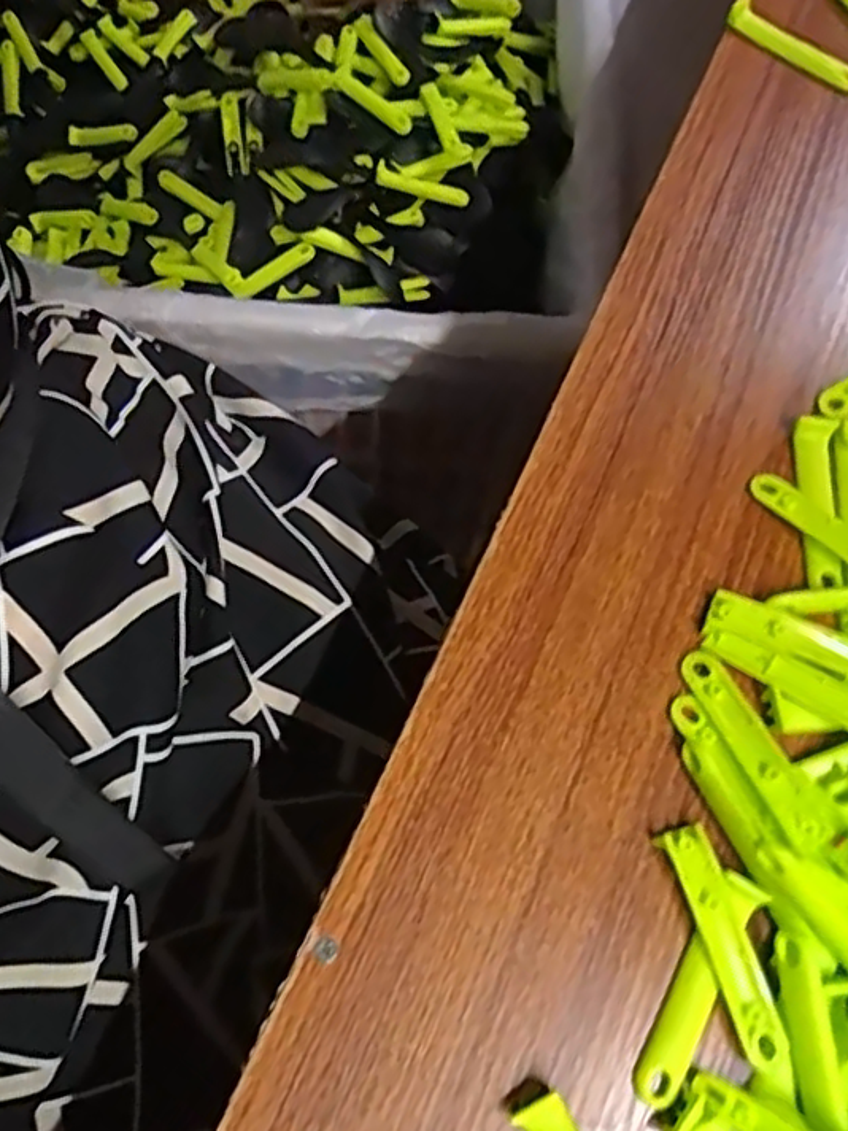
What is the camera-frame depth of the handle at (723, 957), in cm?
29.5
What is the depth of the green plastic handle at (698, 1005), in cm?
29.3
